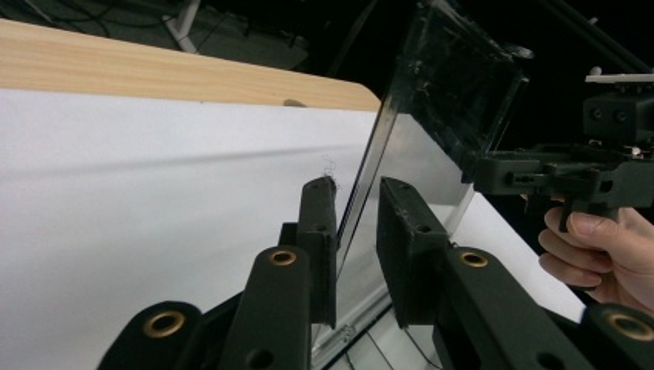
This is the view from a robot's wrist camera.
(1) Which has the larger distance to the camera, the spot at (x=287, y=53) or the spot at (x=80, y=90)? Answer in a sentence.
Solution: I'd go with the spot at (x=287, y=53).
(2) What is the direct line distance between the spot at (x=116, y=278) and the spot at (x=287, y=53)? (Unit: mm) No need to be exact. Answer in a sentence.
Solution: I get 2337 millimetres.
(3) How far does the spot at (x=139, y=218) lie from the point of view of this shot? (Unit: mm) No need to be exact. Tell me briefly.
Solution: Somewhere near 172 millimetres.
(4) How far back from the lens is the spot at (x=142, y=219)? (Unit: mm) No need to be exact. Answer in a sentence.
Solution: I'd estimate 173 millimetres.
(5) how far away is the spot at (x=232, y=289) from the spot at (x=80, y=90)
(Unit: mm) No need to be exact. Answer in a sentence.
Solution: I get 179 millimetres.
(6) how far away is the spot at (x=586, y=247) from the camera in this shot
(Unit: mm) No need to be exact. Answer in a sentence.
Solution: The camera is 251 millimetres from the spot at (x=586, y=247).
